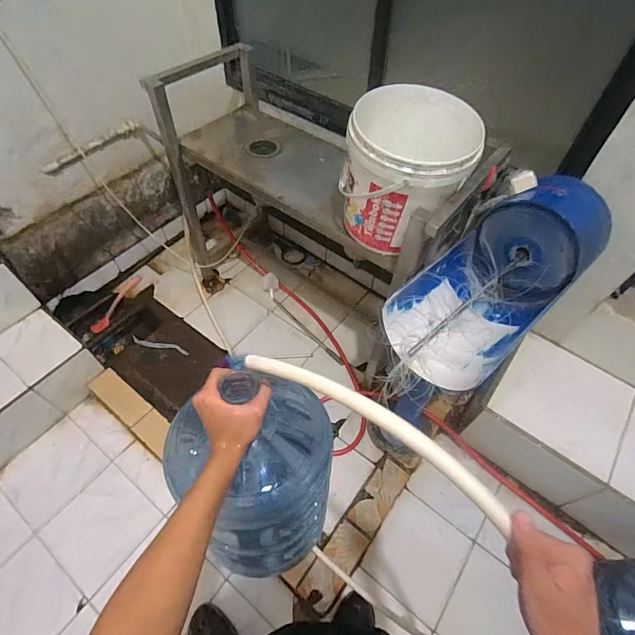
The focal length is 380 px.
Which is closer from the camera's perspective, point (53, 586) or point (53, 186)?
point (53, 586)

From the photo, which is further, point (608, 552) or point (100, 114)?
point (100, 114)

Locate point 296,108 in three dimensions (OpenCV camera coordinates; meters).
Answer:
(-0.084, -0.857, 1.558)

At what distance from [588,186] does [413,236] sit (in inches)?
21.31

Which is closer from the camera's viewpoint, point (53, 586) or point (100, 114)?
point (53, 586)

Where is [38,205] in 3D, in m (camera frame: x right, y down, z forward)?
(-1.084, -0.438, 1.476)

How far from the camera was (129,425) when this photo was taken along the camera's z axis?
144.2 centimetres

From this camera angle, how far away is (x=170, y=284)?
1.90 meters

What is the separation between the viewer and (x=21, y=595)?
1.18 meters

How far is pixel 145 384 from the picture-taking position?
1557 millimetres

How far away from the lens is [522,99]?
3.660 ft

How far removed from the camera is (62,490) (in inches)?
52.85

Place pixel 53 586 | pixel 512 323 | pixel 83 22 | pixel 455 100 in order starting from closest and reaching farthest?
pixel 455 100 → pixel 512 323 → pixel 53 586 → pixel 83 22

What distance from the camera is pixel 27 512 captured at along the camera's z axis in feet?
4.28

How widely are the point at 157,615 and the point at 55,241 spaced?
5.492 ft

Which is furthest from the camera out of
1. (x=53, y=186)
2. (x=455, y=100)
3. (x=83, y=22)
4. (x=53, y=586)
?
(x=53, y=186)

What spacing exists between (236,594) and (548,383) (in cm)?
129.4

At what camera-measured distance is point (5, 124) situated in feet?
4.17

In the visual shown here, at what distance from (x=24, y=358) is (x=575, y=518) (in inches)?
78.93

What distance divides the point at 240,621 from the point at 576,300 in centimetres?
154.0

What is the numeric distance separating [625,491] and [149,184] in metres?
2.23

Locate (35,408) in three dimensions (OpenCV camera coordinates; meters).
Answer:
(-1.012, 0.326, 1.360)

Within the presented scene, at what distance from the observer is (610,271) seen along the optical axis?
119.4 centimetres
